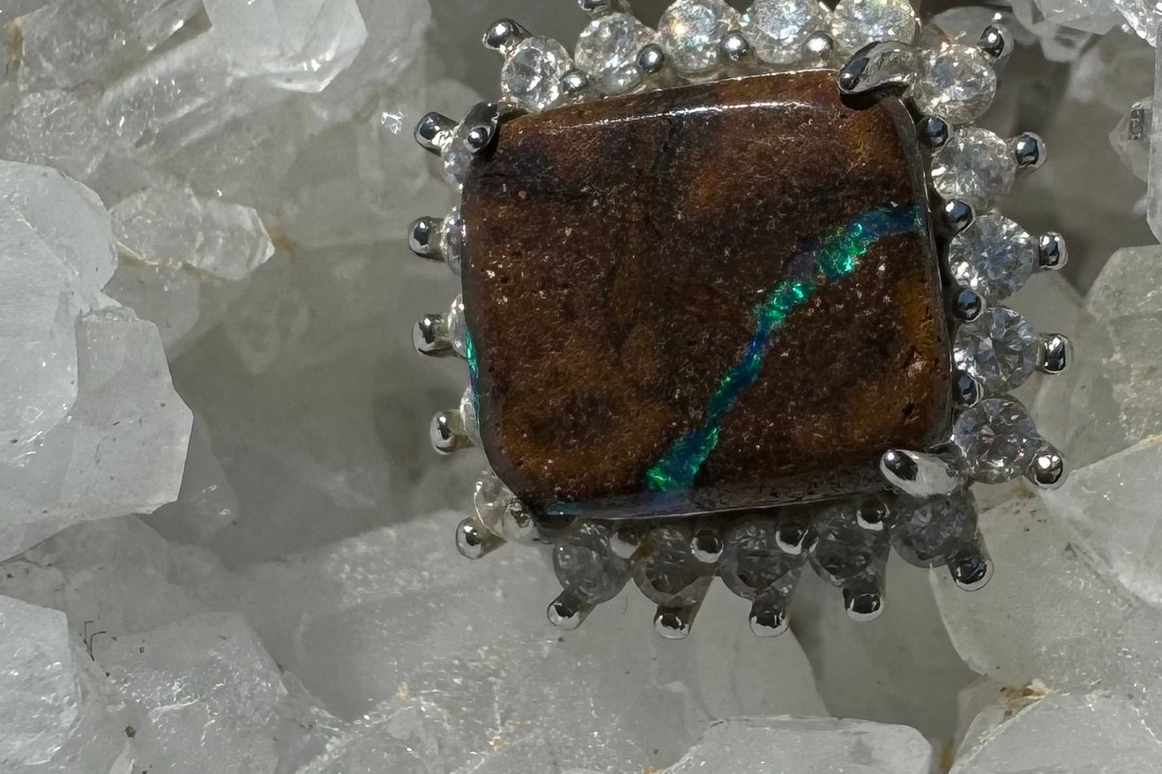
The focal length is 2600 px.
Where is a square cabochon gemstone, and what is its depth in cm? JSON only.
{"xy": [702, 301], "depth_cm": 6.8}
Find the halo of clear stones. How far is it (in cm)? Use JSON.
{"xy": [972, 263], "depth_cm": 7.0}
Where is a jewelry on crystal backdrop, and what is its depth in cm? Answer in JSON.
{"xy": [738, 295], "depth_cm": 6.8}
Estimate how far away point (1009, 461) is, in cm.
7.0
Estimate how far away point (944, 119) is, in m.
0.07
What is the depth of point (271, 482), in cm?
8.2
